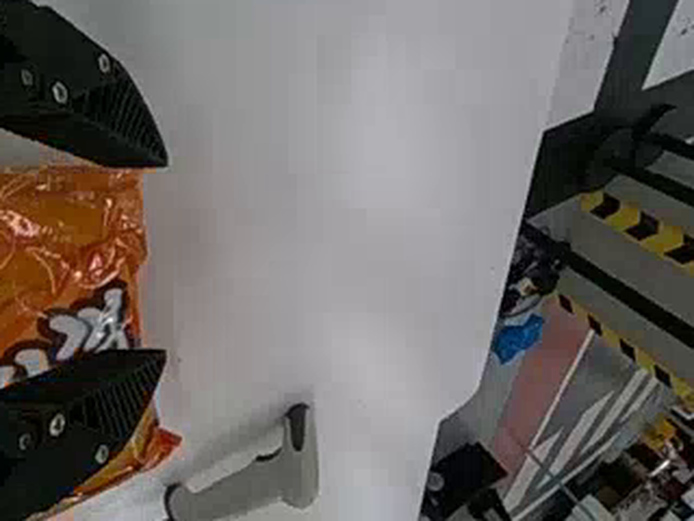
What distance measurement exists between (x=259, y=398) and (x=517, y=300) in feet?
7.35

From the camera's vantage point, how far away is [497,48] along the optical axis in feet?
1.19

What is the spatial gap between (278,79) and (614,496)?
459.96 inches

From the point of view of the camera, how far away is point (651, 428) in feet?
29.97

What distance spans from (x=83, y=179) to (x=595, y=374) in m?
5.22

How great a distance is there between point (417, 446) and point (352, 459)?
0.601ft

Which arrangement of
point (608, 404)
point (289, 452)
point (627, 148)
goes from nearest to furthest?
point (289, 452) → point (627, 148) → point (608, 404)

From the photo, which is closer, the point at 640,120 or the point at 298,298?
the point at 298,298

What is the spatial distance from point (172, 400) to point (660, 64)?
7.859 feet

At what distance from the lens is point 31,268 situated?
22.9cm

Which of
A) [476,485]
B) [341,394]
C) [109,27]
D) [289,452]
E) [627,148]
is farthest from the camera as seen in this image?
[476,485]

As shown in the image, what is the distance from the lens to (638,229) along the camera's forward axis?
7.083ft

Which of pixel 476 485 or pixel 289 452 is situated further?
pixel 476 485

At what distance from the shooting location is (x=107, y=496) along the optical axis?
40.5 centimetres

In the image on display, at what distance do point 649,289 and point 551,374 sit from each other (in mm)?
1812

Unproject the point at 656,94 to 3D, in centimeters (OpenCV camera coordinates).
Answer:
(138.8, -74.8, 216.0)

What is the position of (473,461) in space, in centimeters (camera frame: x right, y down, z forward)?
(92.9, 147.8, 349.8)

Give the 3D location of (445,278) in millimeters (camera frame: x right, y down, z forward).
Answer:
(107, 20, 518)

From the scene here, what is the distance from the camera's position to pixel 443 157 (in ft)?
1.32

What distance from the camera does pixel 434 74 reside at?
13.55 inches

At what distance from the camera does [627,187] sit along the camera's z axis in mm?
2324

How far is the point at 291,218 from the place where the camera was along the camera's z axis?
347mm

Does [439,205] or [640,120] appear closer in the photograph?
[439,205]
